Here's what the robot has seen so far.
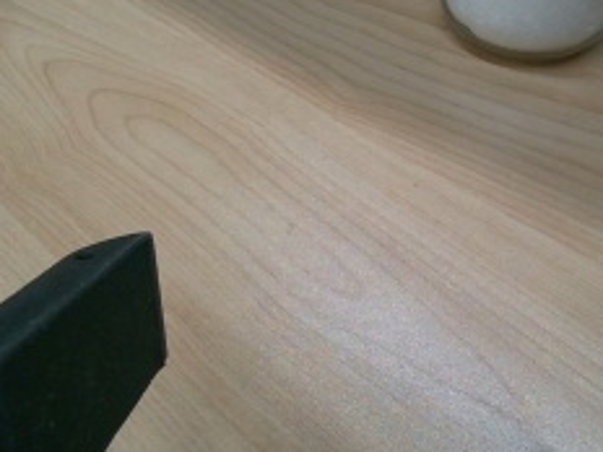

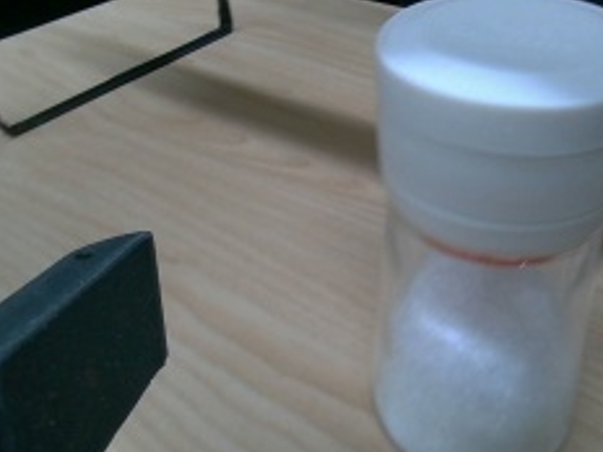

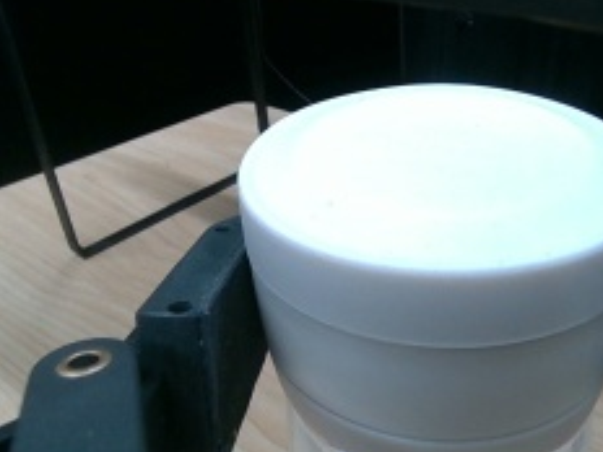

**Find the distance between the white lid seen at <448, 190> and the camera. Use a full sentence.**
The photo places the white lid seen at <448, 190> at a depth of 0.065 m.

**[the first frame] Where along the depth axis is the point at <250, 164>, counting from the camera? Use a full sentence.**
From the lens, the point at <250, 164> is about 0.148 m away.

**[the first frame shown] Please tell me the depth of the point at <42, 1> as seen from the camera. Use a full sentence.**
The point at <42, 1> lies at roughly 0.212 m from the camera.

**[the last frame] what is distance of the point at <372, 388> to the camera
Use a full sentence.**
In camera coordinates, the point at <372, 388> has a depth of 0.064 m.

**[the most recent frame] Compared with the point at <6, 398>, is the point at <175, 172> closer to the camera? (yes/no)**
No.

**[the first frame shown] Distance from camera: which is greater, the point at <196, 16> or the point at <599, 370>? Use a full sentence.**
Looking at the point at <196, 16> and the point at <599, 370>, the one further back is the point at <196, 16>.

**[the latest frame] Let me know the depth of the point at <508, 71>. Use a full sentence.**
The photo places the point at <508, 71> at a depth of 2.000 m.

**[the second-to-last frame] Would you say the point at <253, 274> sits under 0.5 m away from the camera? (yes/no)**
Yes.

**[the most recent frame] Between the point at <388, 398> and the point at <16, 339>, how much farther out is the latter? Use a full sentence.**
From the viewpoint, the point at <16, 339> is farther than the point at <388, 398> by approximately 0.220 m.

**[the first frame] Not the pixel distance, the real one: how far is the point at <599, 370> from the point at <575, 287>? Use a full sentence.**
The actual distance between the point at <599, 370> and the point at <575, 287> is close to 0.020 m.

